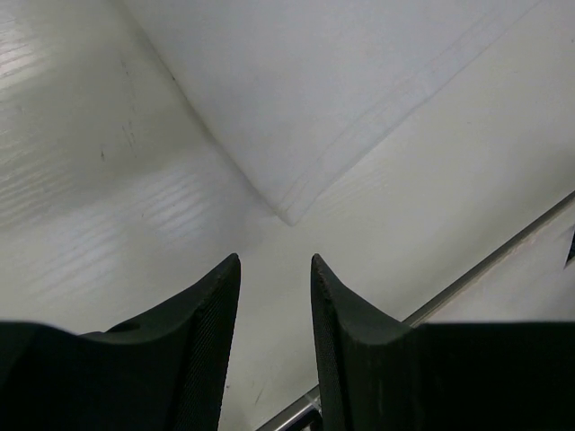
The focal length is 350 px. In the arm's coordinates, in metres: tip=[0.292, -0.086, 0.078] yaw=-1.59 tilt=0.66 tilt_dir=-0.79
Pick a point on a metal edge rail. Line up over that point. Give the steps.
Metal edge rail: at (302, 409)
Spot straight below the gripper: (219, 202)
Offset right in the image ≈ 0.065 m
Offset up in the image ≈ -0.224 m
Image right, in the arm's axes = (cos(yaw), sin(yaw)) = (cos(-1.59), sin(-1.59)) = (-0.019, -1.000)
Image up, in the arm's axes = (-sin(yaw), cos(yaw)) = (1.000, -0.019)
Move = offset right × image right + offset up × image up = 0.065 × (-0.019, -1.000) + (-0.224) × (1.000, -0.019) = (-0.225, -0.061) m
New position = tip + move = (0.292, -0.086) + (-0.225, -0.061) = (0.067, -0.147) m
Length of the move = √((-0.225)² + (-0.061)²) = 0.233 m
Lined up already (within 0.02 m)? 0.233 ≥ 0.02, so no
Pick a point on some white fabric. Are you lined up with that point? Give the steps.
White fabric: at (298, 84)
Spot straight below the gripper: (219, 202)
Offset right in the image ≈ 0.051 m
Offset up in the image ≈ 0.063 m
Image right, in the arm's axes = (cos(yaw), sin(yaw)) = (cos(-1.59), sin(-1.59)) = (-0.019, -1.000)
Image up, in the arm's axes = (-sin(yaw), cos(yaw)) = (1.000, -0.019)
Move = offset right × image right + offset up × image up = 0.051 × (-0.019, -1.000) + 0.063 × (1.000, -0.019) = (0.062, -0.052) m
New position = tip + move = (0.292, -0.086) + (0.062, -0.052) = (0.354, -0.138) m
Length of the move = √(0.062² + (-0.052)²) = 0.081 m
Lined up (within 0.02 m)? 0.081 ≥ 0.02, so no
